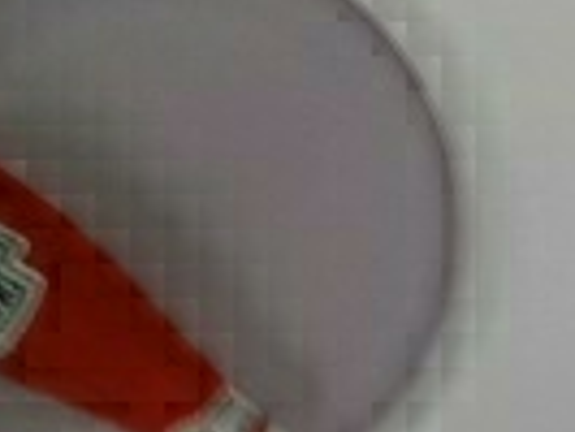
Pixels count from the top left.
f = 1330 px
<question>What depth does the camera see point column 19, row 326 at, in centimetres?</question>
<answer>Depth: 52.5 cm.</answer>
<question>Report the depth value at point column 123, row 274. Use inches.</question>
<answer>Roughly 21.4 in from the viewpoint.</answer>
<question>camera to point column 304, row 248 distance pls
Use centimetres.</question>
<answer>The camera is 55.8 cm from point column 304, row 248.</answer>
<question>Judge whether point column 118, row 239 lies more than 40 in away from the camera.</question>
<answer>Nope.</answer>
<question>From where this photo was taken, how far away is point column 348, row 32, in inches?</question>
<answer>It's roughly 21.6 in from the lens.</answer>
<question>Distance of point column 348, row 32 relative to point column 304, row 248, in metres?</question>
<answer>It comes to 0.089 m.</answer>
